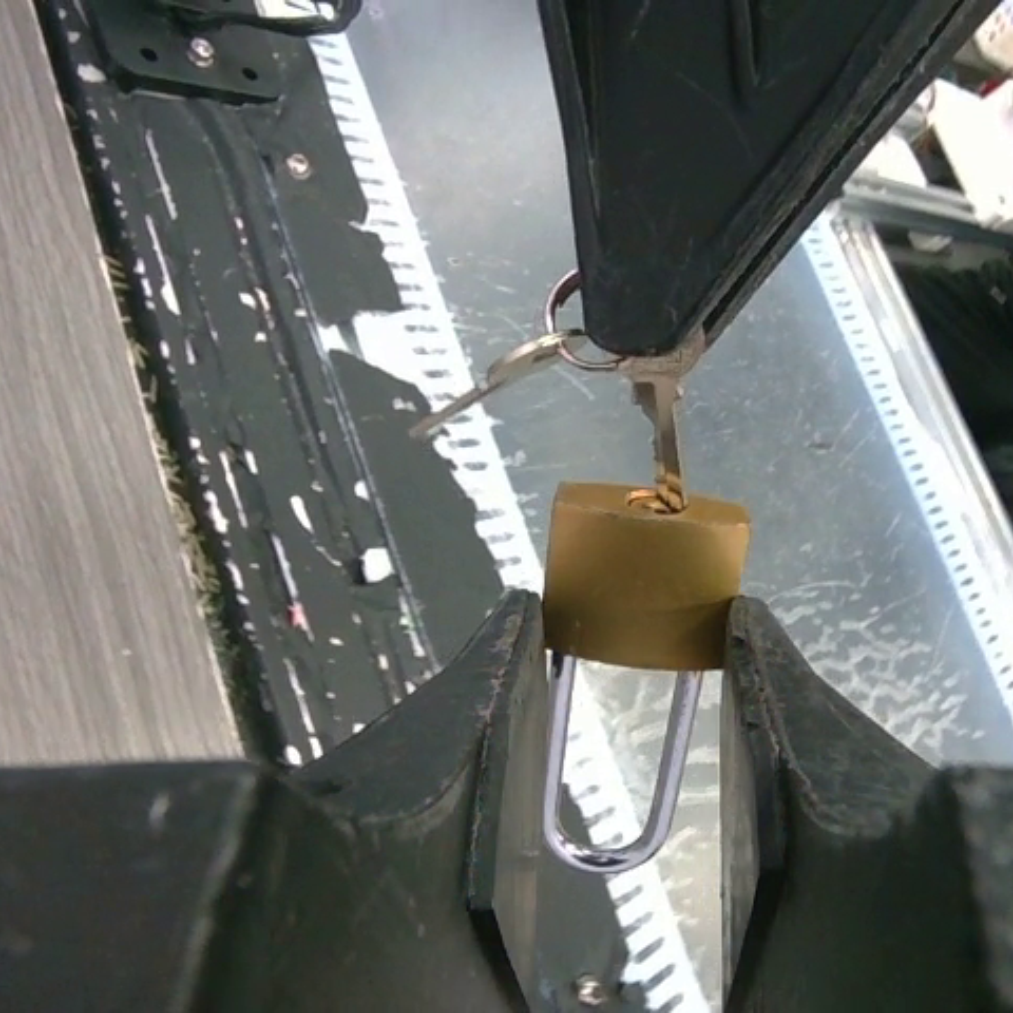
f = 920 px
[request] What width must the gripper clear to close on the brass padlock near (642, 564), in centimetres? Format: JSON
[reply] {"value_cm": 2.9}
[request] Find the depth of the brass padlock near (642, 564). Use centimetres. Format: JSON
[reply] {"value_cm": 13.4}
